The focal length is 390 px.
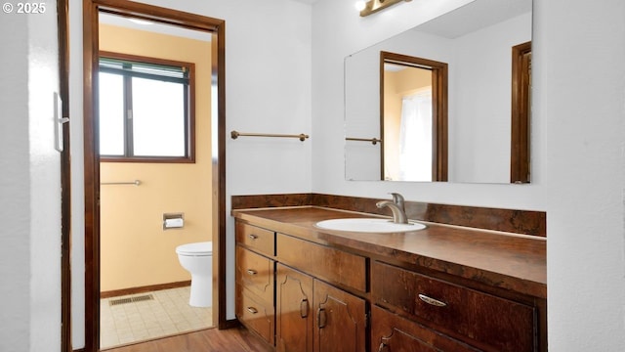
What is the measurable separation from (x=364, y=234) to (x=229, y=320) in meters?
1.49

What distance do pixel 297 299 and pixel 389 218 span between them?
67 cm

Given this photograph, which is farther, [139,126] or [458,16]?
[139,126]

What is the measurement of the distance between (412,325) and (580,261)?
66 cm

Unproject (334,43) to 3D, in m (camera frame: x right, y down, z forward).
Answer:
(0.15, -0.90, 2.65)

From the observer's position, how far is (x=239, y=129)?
2.64m

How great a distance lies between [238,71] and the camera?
2.65 m

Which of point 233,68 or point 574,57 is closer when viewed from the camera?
point 574,57

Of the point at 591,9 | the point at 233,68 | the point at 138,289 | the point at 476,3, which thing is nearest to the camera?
the point at 591,9

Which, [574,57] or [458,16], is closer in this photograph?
[574,57]

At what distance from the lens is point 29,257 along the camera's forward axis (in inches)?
17.8

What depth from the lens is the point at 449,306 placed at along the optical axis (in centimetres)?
110

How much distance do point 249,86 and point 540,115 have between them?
1818 mm

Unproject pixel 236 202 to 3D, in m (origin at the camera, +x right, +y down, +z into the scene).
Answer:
(-0.51, 0.18, 2.62)

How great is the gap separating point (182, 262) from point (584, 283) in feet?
9.50

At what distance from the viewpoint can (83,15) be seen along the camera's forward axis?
7.11ft

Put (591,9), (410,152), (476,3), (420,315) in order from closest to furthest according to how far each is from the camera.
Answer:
(591,9)
(420,315)
(476,3)
(410,152)

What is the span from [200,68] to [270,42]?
1.24 meters

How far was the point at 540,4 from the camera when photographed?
1.48 m

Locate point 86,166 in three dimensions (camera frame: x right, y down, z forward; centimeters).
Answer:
(-127, -5, 218)

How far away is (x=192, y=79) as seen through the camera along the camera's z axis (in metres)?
3.70

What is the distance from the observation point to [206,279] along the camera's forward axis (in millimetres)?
3094

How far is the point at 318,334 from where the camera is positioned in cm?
172
